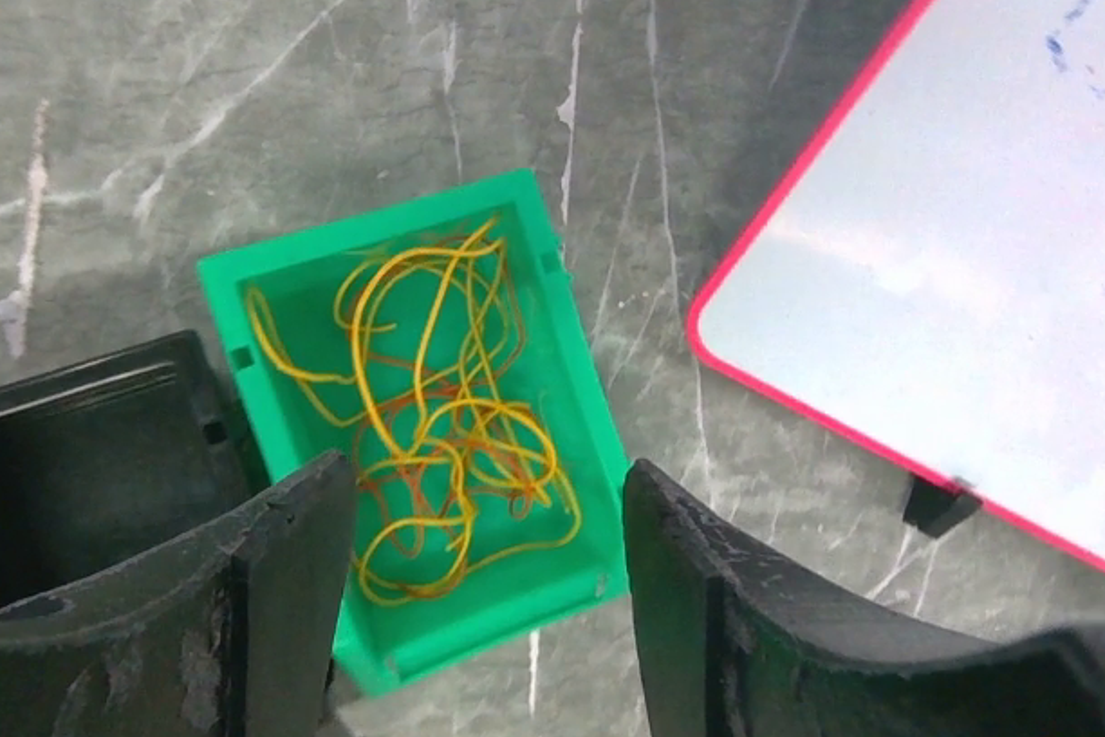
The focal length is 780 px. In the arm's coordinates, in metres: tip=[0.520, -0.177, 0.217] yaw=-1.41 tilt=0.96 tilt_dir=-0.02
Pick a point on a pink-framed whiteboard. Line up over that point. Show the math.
Pink-framed whiteboard: at (997, 288)
Going straight down, the gripper lands at: (397, 434)
Error right in the picture ≈ 0.241 m
Error up in the picture ≈ 0.064 m
Picture right, in the arm's axes = (cos(yaw), sin(yaw)) = (cos(-1.41), sin(-1.41)) = (0.160, -0.987)
Picture up, in the arm's axes = (-sin(yaw), cos(yaw)) = (0.987, 0.160)
Move = error right × picture right + error up × picture up = 0.241 × (0.160, -0.987) + 0.064 × (0.987, 0.160) = (0.102, -0.228) m
Goal = tip + move = (0.520, -0.177) + (0.102, -0.228) = (0.622, -0.405) m
Distance to move = √(0.102² + (-0.228)²) = 0.250 m
Lined up before the move (within 0.02 m)? 0.250 ≥ 0.02, so no
